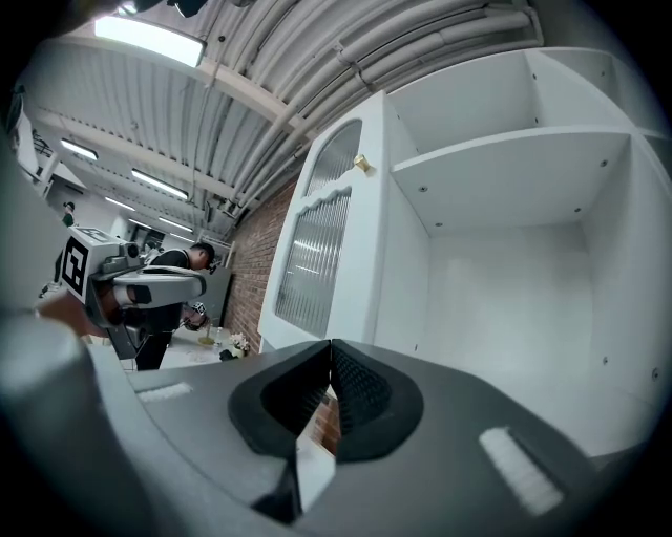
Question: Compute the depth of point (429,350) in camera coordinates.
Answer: 30.5 centimeters.

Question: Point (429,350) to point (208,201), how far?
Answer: 393.0 centimeters.

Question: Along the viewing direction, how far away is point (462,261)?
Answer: 30.6 centimeters.

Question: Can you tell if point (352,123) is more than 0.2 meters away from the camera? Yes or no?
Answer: Yes.

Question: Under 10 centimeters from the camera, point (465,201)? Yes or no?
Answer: No.

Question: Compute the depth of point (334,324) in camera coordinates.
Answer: 18.8 centimeters.

